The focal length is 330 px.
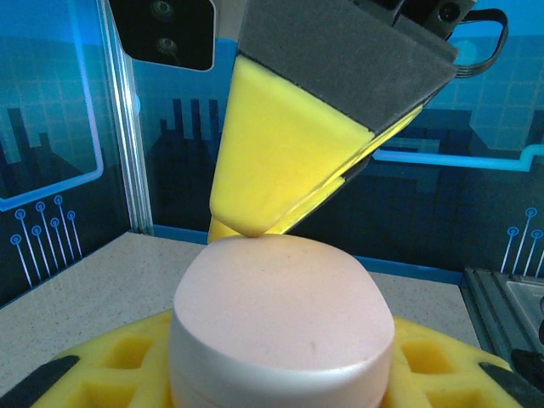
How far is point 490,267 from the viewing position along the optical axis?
0.609 m

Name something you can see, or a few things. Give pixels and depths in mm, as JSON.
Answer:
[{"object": "case", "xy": [280, 314], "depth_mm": 56}]

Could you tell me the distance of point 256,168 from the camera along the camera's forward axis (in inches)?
3.02

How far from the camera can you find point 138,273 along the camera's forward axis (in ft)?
2.005

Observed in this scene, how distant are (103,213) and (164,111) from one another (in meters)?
0.262

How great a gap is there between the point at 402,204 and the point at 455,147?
0.133 m

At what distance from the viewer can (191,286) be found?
62 millimetres

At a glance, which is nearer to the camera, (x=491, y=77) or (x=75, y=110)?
(x=491, y=77)

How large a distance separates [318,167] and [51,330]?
21.69 inches

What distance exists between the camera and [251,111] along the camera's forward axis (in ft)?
0.239

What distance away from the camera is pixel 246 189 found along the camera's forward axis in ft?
0.259

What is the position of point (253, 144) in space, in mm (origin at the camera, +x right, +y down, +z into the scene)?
(-4, -13, 75)

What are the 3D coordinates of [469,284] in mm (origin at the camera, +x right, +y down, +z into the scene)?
(351, 144, 583)

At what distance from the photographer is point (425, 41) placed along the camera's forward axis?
3.27 inches

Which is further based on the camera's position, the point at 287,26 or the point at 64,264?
the point at 64,264

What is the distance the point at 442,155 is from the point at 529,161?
130 mm

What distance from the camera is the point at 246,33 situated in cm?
7.2

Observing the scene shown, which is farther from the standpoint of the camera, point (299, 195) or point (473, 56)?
point (473, 56)
